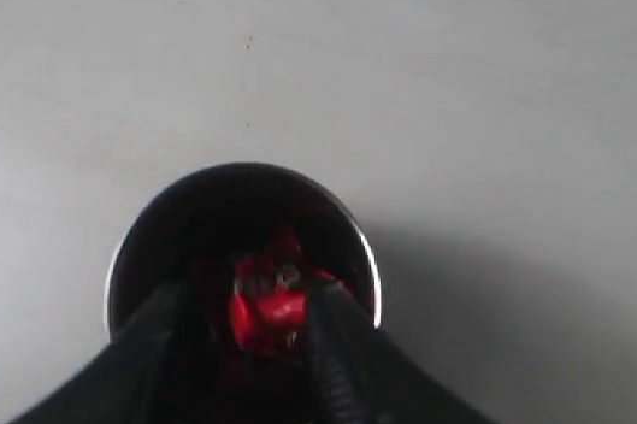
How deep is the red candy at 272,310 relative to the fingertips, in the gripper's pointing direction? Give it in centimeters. Close to 3.7 centimeters.
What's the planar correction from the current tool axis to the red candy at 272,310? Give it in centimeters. It's 0.7 centimeters to the right and 2.3 centimeters down in the gripper's frame.
